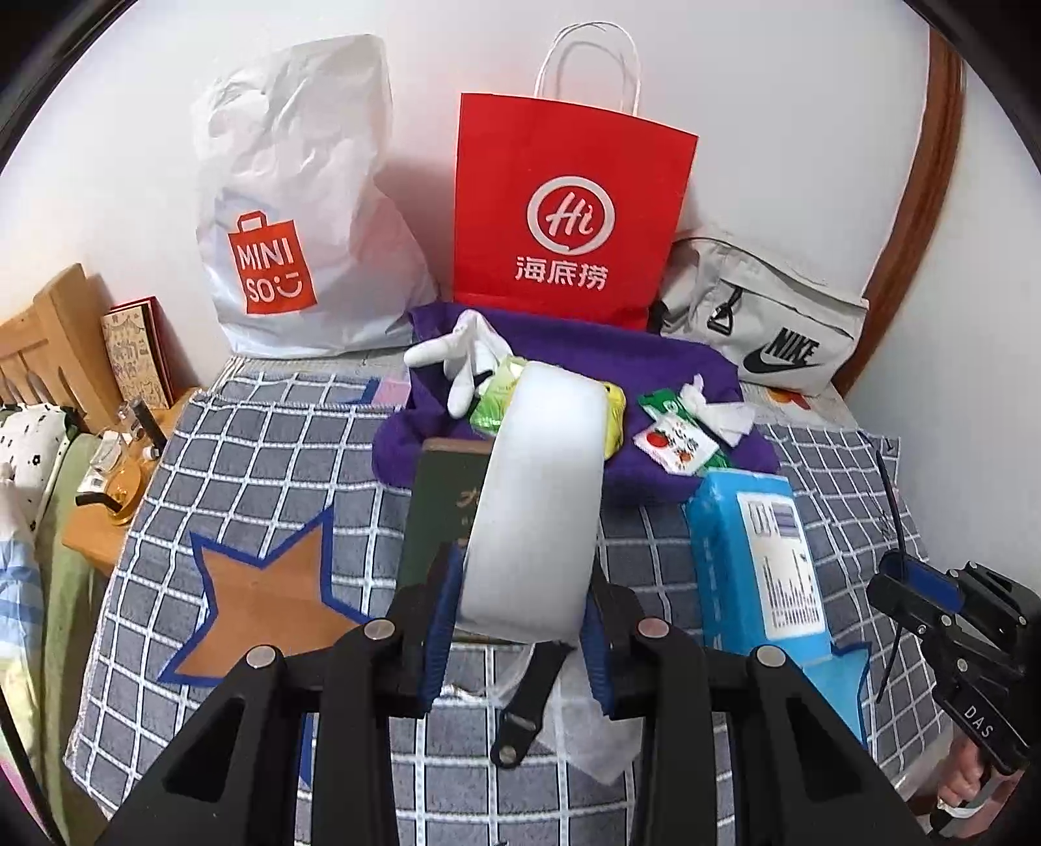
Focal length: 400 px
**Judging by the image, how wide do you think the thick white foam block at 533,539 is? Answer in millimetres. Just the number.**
32

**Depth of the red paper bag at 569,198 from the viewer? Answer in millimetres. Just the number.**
326

